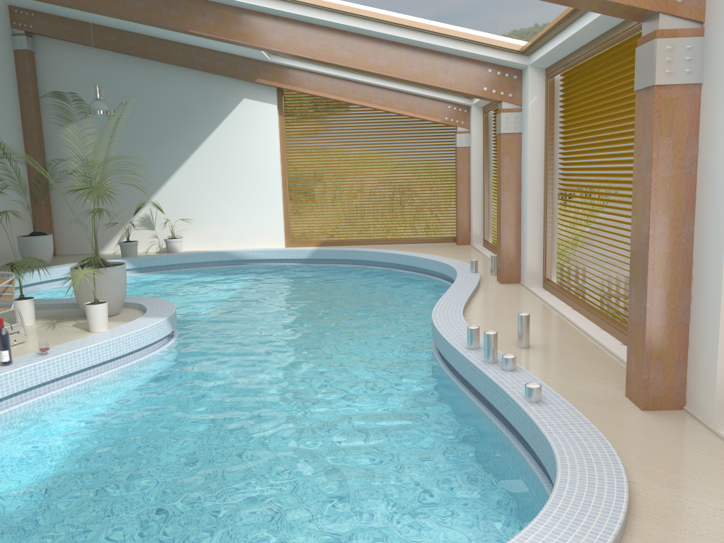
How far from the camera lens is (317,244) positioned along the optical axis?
48.6 ft

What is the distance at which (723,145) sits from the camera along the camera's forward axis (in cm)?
378

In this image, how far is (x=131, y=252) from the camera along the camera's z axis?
1371 cm

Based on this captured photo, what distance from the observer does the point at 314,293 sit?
10.5 metres

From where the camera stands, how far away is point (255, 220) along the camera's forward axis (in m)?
14.6

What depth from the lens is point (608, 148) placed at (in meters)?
6.85

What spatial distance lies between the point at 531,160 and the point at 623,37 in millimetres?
2832

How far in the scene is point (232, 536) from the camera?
3.46 metres

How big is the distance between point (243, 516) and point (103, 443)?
166 cm

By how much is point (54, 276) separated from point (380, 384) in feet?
28.5

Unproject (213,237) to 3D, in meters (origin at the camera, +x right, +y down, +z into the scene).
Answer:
(-3.47, -0.79, 14.67)

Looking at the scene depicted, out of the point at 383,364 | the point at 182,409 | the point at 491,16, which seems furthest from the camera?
the point at 491,16

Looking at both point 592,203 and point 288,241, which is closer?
point 592,203

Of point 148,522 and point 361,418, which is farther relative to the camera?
point 361,418

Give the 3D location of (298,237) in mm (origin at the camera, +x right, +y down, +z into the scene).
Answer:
(-2544, -1363, 24927)

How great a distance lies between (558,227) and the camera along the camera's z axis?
1806 centimetres

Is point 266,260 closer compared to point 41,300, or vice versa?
point 41,300

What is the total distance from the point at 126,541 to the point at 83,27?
13199 mm

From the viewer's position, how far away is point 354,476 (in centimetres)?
410

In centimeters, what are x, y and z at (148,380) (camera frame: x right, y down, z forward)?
(-212, 107, 621)

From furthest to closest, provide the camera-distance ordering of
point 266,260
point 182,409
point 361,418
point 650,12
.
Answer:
point 266,260, point 182,409, point 361,418, point 650,12

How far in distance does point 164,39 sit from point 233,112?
2.08 meters

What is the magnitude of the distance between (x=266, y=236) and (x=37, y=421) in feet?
31.6
